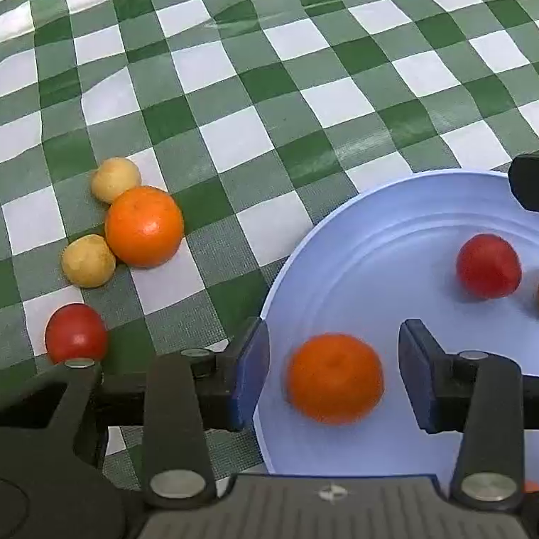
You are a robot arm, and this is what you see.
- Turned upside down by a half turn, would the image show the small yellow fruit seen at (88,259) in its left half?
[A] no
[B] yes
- [A] no
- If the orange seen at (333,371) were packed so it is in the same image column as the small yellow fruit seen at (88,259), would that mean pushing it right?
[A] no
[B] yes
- [A] no
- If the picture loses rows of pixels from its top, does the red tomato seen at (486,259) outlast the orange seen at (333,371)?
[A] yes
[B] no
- [B] no
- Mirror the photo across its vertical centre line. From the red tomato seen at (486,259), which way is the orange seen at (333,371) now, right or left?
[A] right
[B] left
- [A] right
